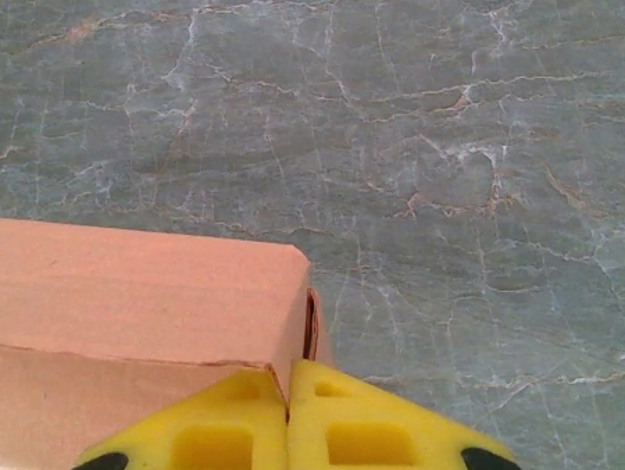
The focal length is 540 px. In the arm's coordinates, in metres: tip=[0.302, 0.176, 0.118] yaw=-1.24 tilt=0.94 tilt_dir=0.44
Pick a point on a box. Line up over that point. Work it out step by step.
Box: pixel (3, 342)
Spot straight below the gripper: (337, 426)
Offset right in the picture ≈ -0.045 m
Offset up in the picture ≈ 0.006 m
Picture right, in the arm's axes = (cos(yaw), sin(yaw)) = (cos(-1.24), sin(-1.24)) = (0.325, -0.946)
Picture up, in the arm's axes = (-sin(yaw), cos(yaw)) = (0.946, 0.325)
Move = offset right × picture right + offset up × picture up = -0.045 × (0.325, -0.946) + 0.006 × (0.946, 0.325) = (-0.009, 0.045) m
Target = tip + move = (0.302, 0.176) + (-0.009, 0.045) = (0.293, 0.221) m
Length of the move = √((-0.009)² + 0.045²) = 0.046 m
Lined up before the move (within 0.02 m)? 0.046 ≥ 0.02, so no
